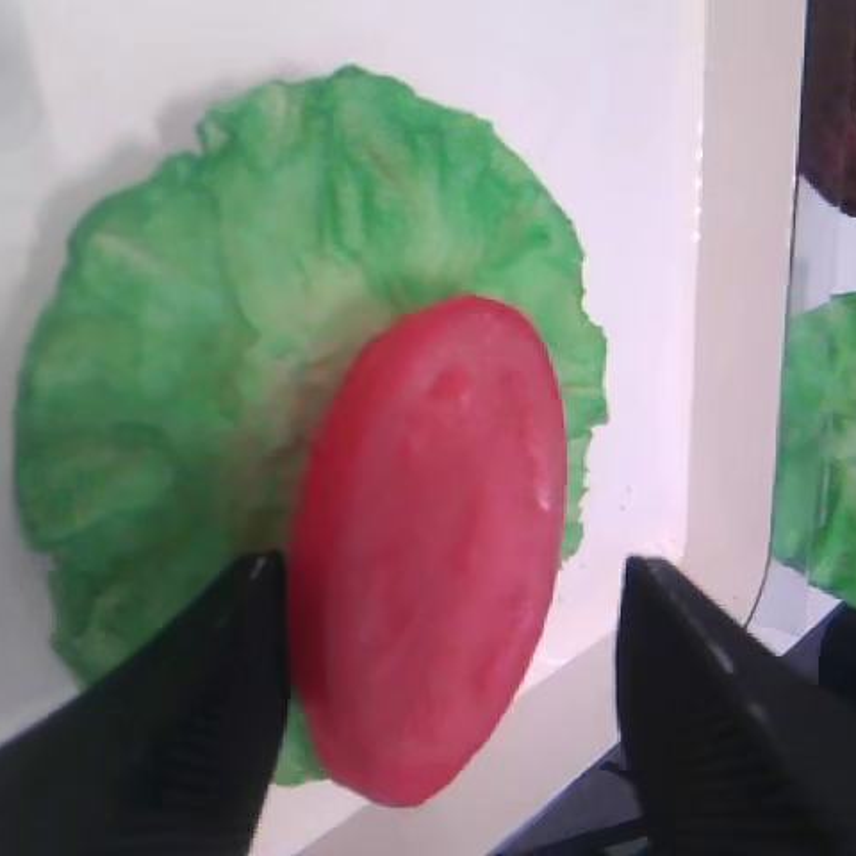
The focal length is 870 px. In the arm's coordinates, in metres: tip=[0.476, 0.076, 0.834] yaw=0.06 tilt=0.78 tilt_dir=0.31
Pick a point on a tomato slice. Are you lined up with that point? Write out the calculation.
Tomato slice: pixel (434, 537)
Going straight down, the gripper lands at: (419, 573)
Gap right in the image ≈ 0.003 m
Gap up in the image ≈ 0.004 m
Image right, in the arm's axes = (cos(yaw), sin(yaw)) = (cos(0.06), sin(0.06)) = (0.998, 0.060)
Image up, in the arm's axes = (-sin(yaw), cos(yaw)) = (-0.060, 0.998)
Move = gap right × image right + gap up × image up = 0.003 × (0.998, 0.060) + 0.004 × (-0.060, 0.998) = (0.003, 0.004) m
New position = tip + move = (0.476, 0.076) + (0.003, 0.004) = (0.479, 0.080) m
Distance to move = √(0.003² + 0.004²) = 0.005 m
Lined up (within 0.02 m)? 0.005 < 0.02, so yes
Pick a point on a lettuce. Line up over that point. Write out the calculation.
Lettuce: pixel (236, 341)
Going straight down, the gripper lands at: (419, 573)
Gap right in the image ≈ -0.013 m
Gap up in the image ≈ 0.033 m
Image right, in the arm's axes = (cos(yaw), sin(yaw)) = (cos(0.06), sin(0.06)) = (0.998, 0.060)
Image up, in the arm's axes = (-sin(yaw), cos(yaw)) = (-0.060, 0.998)
Move = gap right × image right + gap up × image up = -0.013 × (0.998, 0.060) + 0.033 × (-0.060, 0.998) = (-0.015, 0.032) m
New position = tip + move = (0.476, 0.076) + (-0.015, 0.032) = (0.461, 0.108) m
Distance to move = √((-0.015)² + 0.032²) = 0.035 m
Already lined up (within 0.02 m)? 0.035 ≥ 0.02, so no
